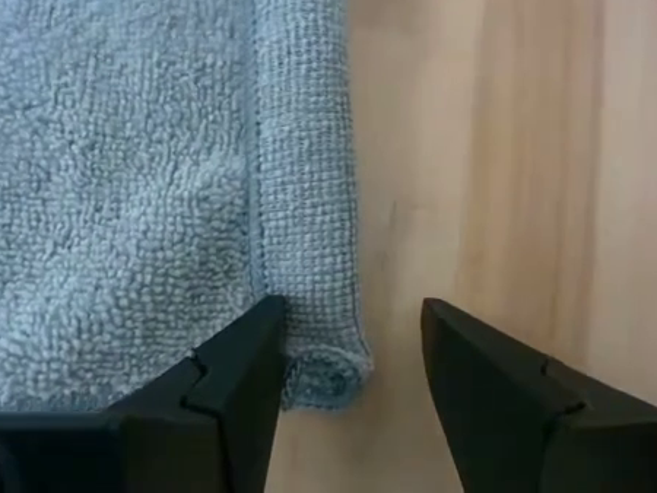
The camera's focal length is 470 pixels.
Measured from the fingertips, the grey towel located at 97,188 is 6.9 cm away.
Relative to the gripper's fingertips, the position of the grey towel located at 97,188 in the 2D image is higher.
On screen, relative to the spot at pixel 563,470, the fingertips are higher.
